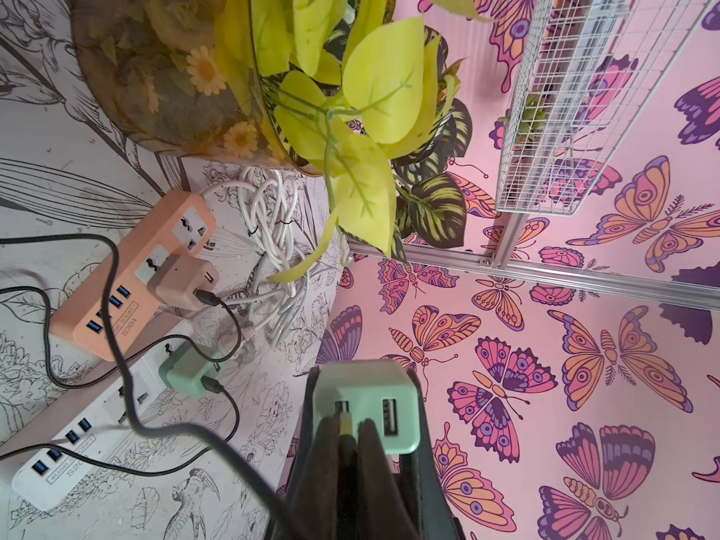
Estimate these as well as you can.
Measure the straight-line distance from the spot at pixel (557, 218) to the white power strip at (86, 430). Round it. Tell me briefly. Roughly 77 cm in a straight line.
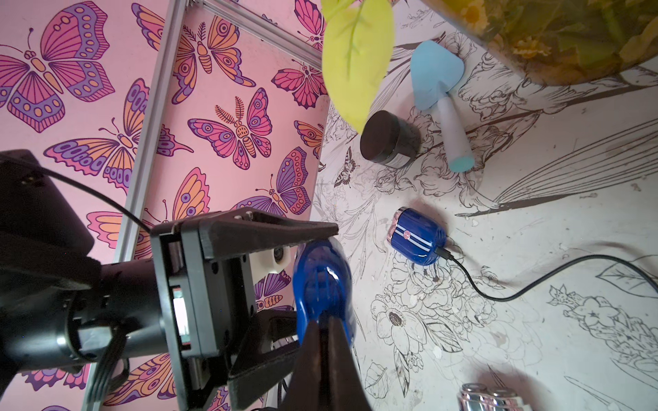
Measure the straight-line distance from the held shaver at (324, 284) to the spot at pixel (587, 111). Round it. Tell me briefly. Roughly 26 cm in a straight line.
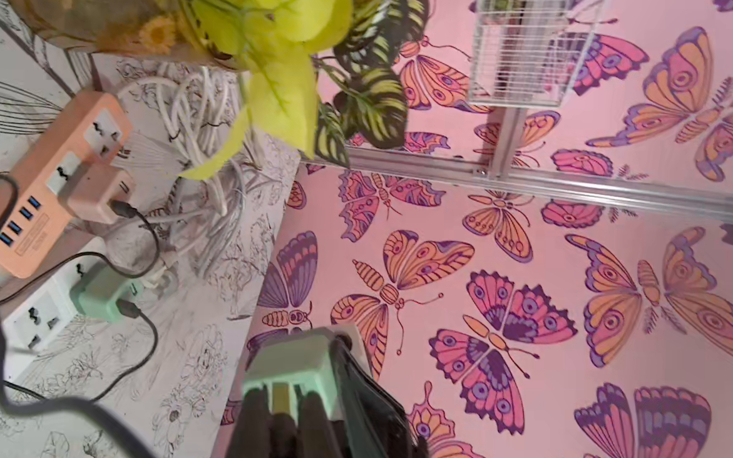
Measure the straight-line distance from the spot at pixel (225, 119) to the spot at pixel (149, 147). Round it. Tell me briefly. Roughly 15 cm in a straight line.
